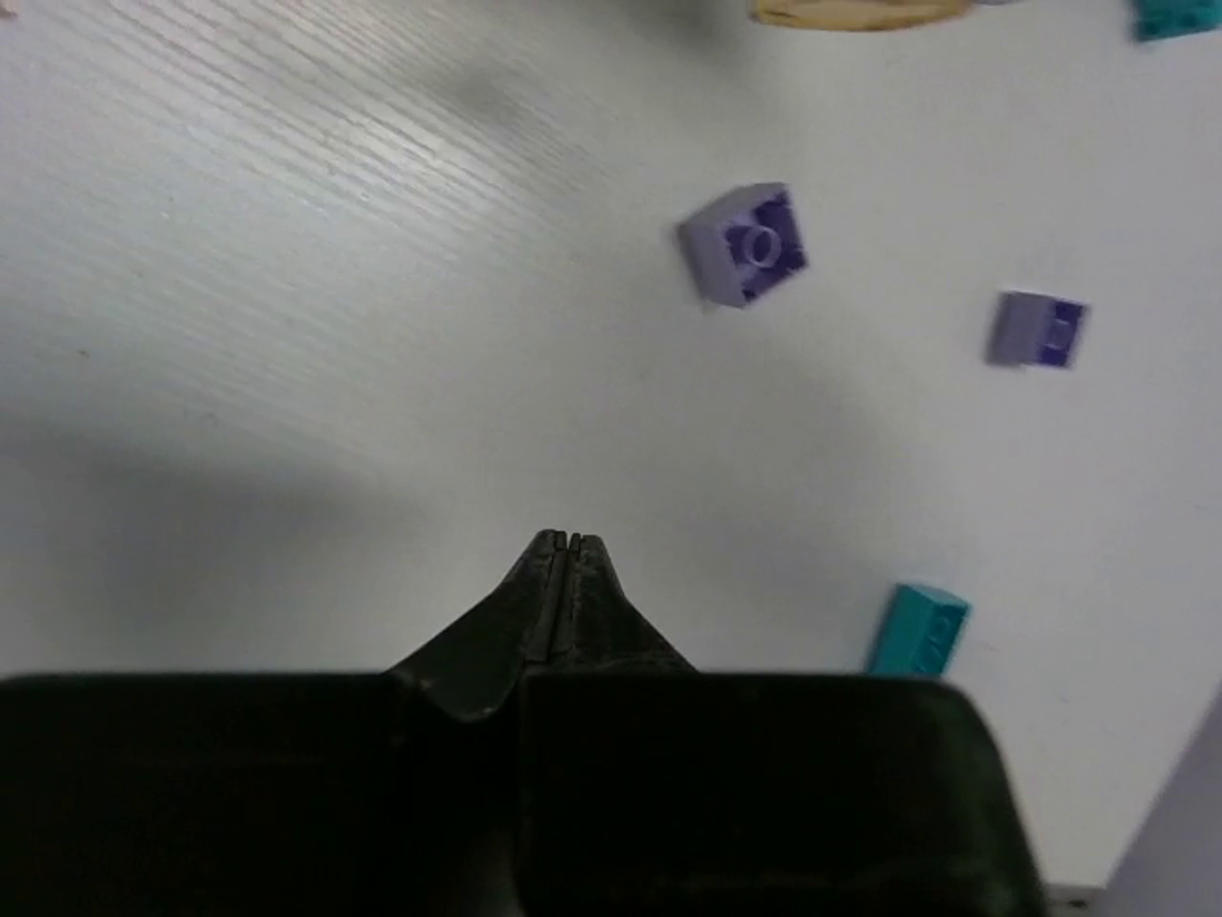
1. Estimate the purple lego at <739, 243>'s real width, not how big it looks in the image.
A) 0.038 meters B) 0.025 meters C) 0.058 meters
A
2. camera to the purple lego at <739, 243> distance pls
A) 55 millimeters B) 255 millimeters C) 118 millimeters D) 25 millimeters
B
